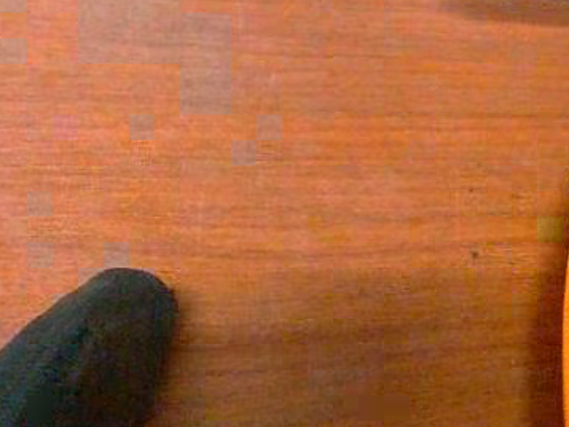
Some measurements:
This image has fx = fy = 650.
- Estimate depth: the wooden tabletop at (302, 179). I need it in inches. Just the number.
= 4.9
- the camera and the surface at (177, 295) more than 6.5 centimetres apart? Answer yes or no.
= Yes
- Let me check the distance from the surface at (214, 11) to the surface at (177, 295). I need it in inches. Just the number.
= 3.0
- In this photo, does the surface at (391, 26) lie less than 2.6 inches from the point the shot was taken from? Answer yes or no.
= No
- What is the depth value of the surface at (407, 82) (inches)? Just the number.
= 5.8
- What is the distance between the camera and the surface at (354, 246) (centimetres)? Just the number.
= 11.7
